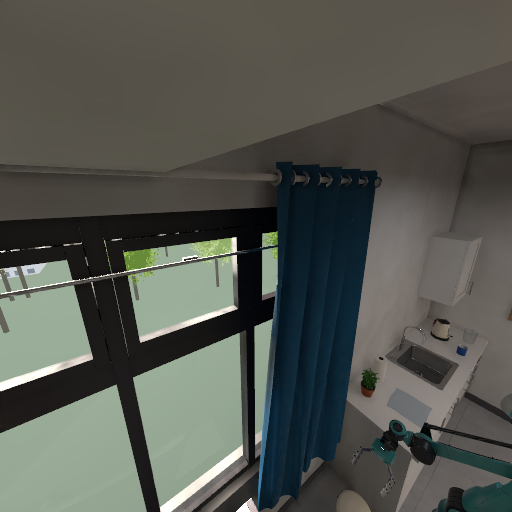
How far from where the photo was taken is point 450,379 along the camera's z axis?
2058mm

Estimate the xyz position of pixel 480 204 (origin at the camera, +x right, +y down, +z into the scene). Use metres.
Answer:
(2.576, -0.591, 2.460)

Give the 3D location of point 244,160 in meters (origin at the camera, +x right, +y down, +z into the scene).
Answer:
(-0.047, -0.391, 0.878)

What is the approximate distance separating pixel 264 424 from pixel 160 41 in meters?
1.494

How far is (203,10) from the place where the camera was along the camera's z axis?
67 millimetres

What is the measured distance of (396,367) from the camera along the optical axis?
2.201 meters

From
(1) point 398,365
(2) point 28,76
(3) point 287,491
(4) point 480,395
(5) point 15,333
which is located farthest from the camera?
(5) point 15,333

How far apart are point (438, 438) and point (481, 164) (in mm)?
2999

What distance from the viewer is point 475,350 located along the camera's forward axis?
2.434 m

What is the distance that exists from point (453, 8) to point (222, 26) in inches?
2.86

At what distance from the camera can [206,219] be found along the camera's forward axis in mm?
895

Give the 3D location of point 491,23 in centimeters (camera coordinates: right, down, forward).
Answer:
(7.9, -7.8, 7.2)

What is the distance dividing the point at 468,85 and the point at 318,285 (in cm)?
125.9

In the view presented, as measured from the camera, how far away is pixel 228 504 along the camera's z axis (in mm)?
1364

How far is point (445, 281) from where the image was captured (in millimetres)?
2320

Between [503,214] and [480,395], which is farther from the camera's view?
[480,395]

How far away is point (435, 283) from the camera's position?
239.6cm

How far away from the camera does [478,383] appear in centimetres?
273.5

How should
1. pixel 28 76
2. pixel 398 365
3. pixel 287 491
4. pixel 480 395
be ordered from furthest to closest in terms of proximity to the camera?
pixel 480 395 > pixel 398 365 > pixel 287 491 > pixel 28 76

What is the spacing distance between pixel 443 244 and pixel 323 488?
8.779ft

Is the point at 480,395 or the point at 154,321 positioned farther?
the point at 154,321

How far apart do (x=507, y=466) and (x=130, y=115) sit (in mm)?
1439
